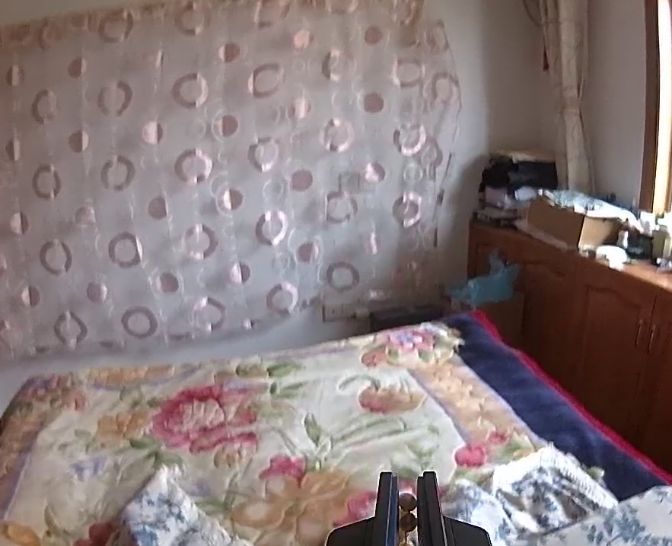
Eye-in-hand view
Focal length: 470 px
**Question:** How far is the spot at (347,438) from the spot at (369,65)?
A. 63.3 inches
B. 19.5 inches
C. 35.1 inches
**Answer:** A

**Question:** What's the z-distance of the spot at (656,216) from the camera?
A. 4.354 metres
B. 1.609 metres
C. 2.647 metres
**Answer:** B

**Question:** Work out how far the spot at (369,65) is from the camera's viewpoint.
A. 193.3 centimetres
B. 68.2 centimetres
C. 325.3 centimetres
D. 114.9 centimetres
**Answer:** A

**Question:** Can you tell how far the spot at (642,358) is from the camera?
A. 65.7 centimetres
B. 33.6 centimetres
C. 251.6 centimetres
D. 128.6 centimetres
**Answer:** D

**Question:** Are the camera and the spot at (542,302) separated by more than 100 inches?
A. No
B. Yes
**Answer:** A

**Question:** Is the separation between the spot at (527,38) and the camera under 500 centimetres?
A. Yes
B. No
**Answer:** A

